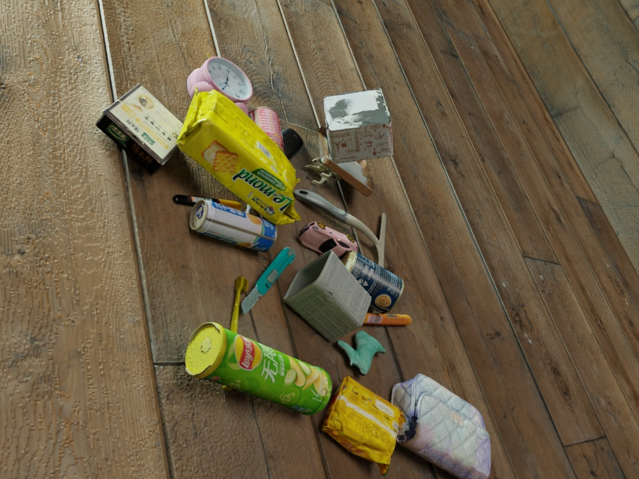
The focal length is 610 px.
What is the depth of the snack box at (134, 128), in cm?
93.9
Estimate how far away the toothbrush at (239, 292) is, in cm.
88.9
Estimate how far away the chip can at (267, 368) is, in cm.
83.0
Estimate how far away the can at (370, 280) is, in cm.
110.9
